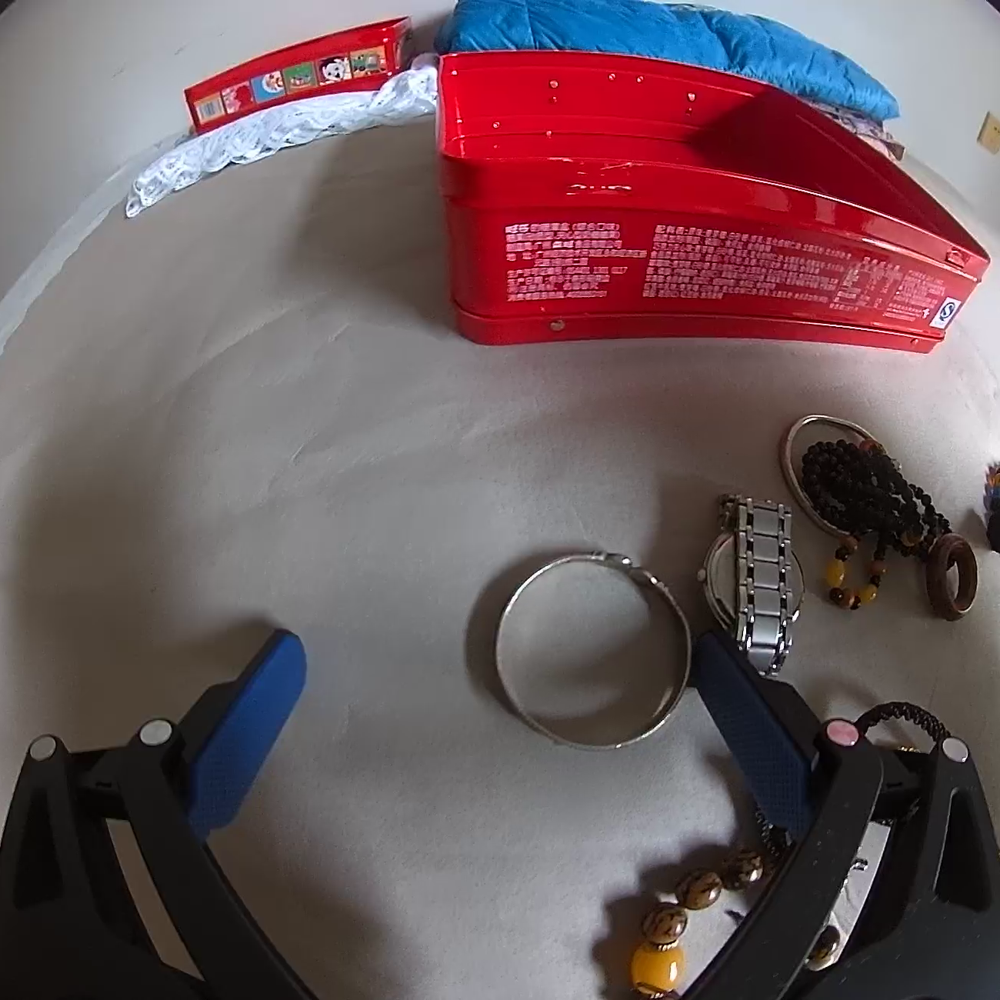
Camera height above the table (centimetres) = 11.4
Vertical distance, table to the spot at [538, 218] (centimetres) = 4.8
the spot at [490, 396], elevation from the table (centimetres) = 0.0
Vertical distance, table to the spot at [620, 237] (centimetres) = 4.1
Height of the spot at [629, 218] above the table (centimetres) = 4.8
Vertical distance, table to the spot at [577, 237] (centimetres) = 4.1
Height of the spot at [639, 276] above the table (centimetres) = 2.7
